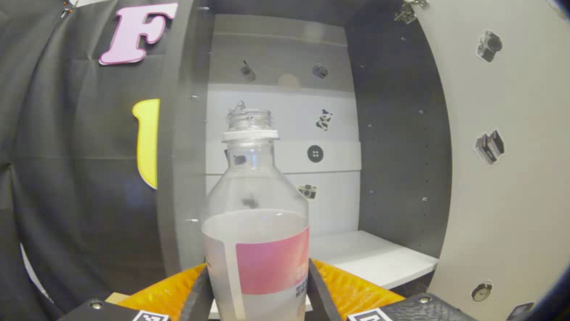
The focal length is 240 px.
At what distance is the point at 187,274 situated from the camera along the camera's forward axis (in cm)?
11.7

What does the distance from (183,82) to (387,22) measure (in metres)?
0.468

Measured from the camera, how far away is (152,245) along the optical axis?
59.7cm

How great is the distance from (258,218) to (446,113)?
35.3 cm

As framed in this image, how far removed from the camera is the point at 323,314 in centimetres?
8.5

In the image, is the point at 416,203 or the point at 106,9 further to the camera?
the point at 106,9

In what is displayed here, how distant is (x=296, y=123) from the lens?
0.525 m

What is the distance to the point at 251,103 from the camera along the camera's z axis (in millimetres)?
505

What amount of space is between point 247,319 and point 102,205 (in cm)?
70.8

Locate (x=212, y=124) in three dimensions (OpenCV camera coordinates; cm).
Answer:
(-15.6, -8.9, 47.9)

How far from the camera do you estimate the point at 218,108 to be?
48.5 centimetres

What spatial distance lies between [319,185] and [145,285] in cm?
69.2

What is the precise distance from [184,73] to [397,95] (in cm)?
40.2

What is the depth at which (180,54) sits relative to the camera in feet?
0.557

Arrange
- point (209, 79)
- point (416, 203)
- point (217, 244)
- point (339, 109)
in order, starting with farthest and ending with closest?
1. point (339, 109)
2. point (209, 79)
3. point (416, 203)
4. point (217, 244)

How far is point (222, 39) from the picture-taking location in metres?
0.500

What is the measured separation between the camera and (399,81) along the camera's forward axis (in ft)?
1.330

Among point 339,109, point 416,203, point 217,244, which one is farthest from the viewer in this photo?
point 339,109

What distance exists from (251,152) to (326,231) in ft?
1.553

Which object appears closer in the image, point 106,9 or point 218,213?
point 218,213

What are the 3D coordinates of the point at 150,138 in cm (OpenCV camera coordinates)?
(-39.8, -6.9, 60.6)

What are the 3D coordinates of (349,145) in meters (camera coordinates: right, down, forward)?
(0.158, -0.041, 0.552)

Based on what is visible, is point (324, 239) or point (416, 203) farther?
point (324, 239)
